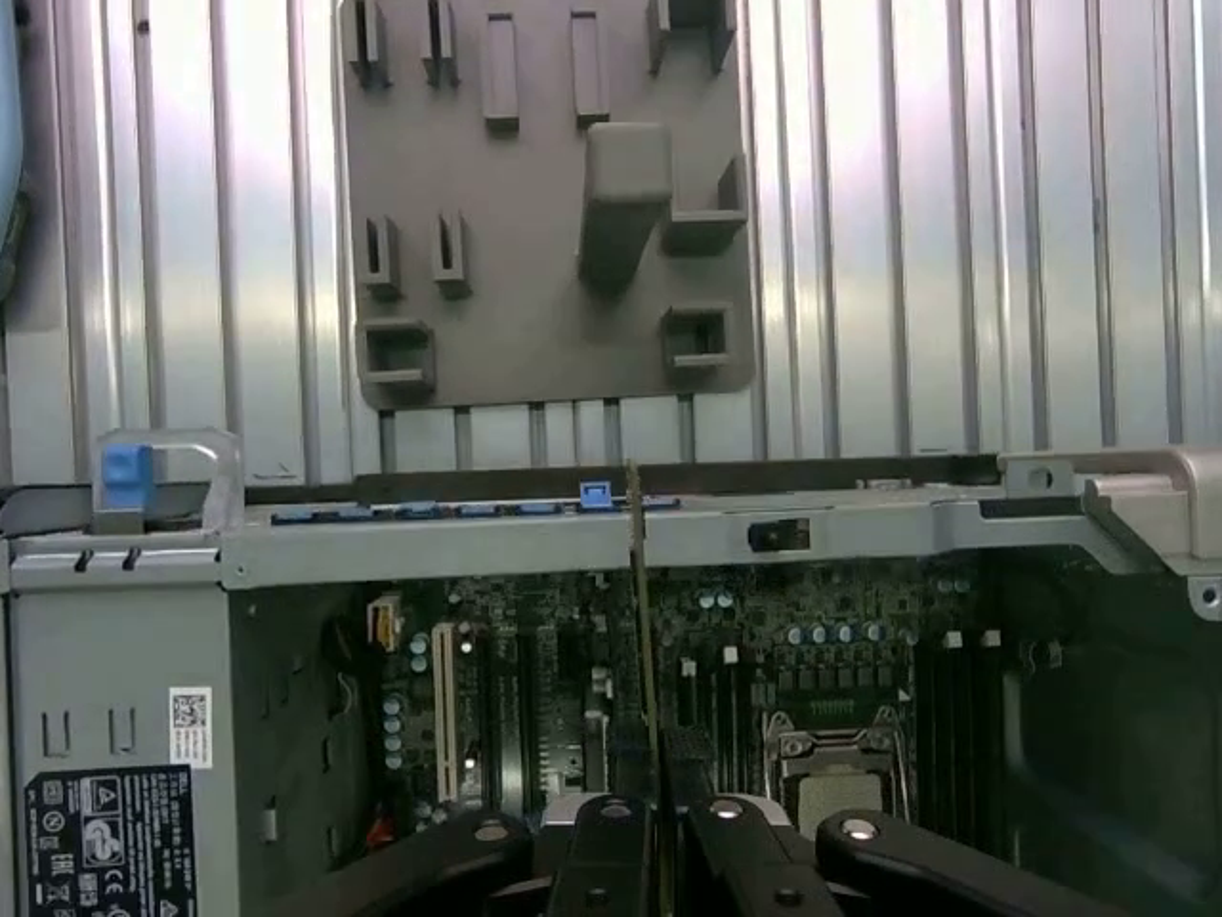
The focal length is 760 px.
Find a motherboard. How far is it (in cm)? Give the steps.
Pixel: (812, 682)
Endpoints: (380, 703), (999, 703)
Span in pixels = 999 - 380 = 619 px
Actual span ~ 31.9 cm
Distance = focal length * actual span / span in pixels = 760 * 31.9 / 619 = 39.2 cm
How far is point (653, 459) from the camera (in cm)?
40.5
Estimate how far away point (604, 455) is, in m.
0.41
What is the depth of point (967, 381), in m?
0.41
